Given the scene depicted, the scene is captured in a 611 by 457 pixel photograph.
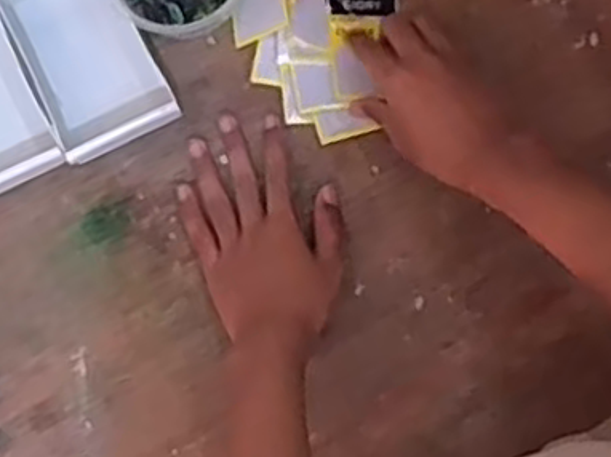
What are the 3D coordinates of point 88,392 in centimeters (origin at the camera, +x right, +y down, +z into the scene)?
(-14.6, 11.0, 67.4)

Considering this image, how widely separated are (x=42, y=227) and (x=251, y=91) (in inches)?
6.85

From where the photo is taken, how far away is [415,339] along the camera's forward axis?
675 millimetres

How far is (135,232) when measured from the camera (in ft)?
2.253

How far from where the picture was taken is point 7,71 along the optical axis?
70.1cm

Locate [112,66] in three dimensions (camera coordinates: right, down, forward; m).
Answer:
(-0.139, -0.117, 0.711)

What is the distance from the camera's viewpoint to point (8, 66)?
0.700m

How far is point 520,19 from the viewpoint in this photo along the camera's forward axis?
70.8cm

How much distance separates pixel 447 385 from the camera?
26.35 inches

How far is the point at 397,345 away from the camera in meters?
0.674

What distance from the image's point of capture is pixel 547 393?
661mm

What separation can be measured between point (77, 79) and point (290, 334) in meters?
0.257

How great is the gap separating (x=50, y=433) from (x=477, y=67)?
38.8 centimetres

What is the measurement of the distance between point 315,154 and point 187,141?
0.295 ft

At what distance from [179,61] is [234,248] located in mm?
144

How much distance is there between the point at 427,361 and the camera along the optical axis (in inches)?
26.47

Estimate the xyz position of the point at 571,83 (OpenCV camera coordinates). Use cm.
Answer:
(18.9, -10.3, 69.8)

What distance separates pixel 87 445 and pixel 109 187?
17.5 cm
